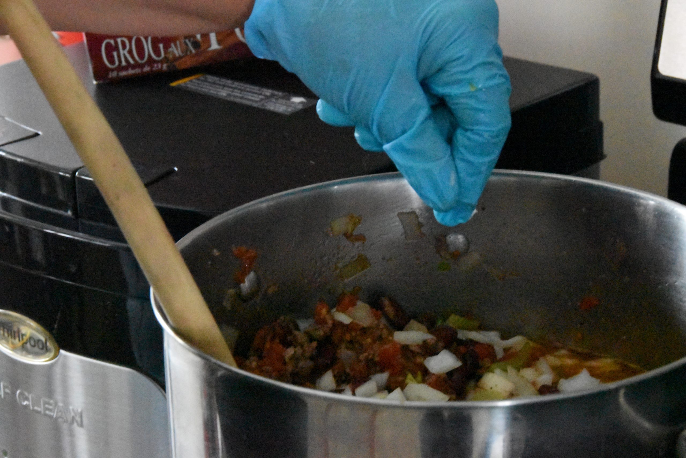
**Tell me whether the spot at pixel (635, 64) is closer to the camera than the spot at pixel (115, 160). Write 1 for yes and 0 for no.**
0

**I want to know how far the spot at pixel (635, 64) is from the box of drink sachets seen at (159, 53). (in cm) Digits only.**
33.7

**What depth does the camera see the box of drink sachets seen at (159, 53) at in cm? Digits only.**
82.1

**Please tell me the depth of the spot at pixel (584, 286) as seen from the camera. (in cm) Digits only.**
63.6

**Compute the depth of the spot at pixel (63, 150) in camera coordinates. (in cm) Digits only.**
68.2

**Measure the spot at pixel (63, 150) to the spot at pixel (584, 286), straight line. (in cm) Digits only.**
30.7

